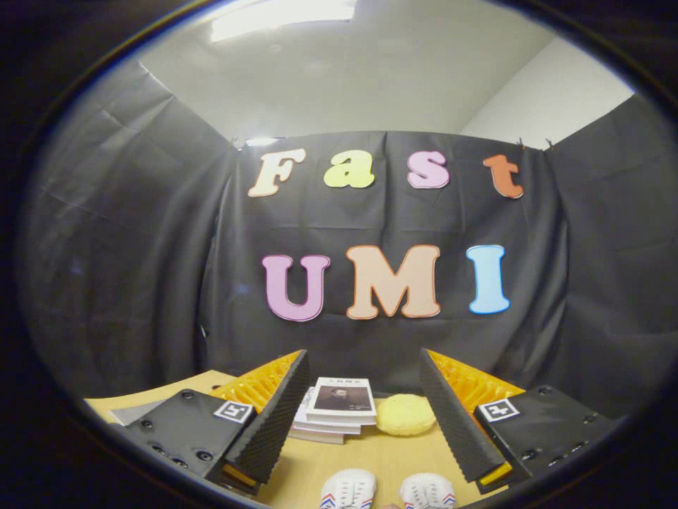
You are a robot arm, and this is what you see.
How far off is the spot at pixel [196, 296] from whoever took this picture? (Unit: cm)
94.2
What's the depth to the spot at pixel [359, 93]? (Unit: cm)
163.0
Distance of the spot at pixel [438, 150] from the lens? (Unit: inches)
39.2
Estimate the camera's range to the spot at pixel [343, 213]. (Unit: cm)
99.9
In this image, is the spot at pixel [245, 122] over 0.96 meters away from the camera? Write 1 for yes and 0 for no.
1
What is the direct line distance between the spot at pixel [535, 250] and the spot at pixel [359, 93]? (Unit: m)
2.026
